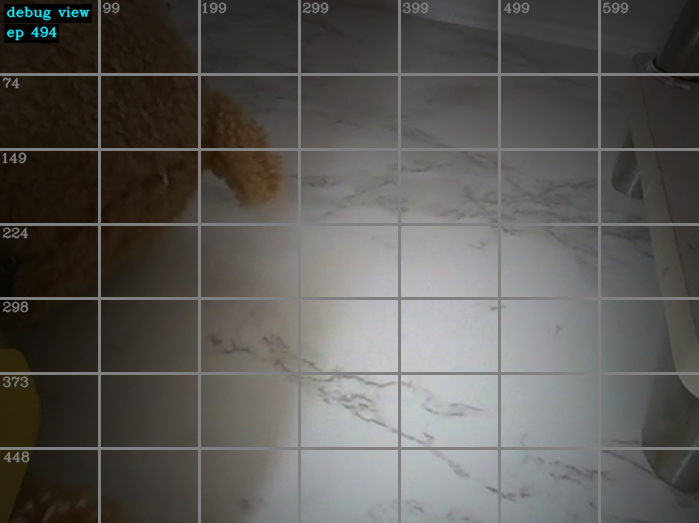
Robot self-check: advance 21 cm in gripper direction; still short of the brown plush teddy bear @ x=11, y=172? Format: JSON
{"result": false}
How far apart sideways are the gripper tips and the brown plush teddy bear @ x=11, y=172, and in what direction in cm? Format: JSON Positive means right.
{"right_cm": -9.9}
